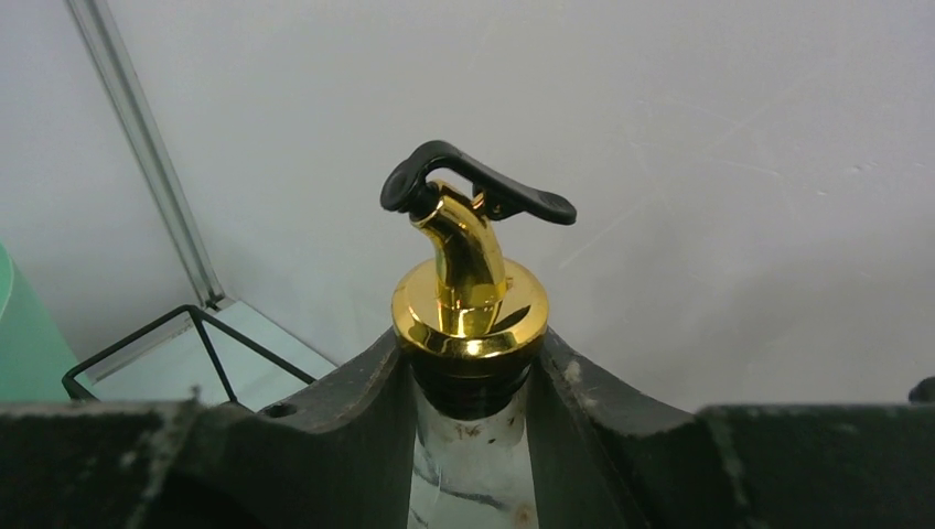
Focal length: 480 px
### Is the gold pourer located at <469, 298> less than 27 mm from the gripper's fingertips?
No

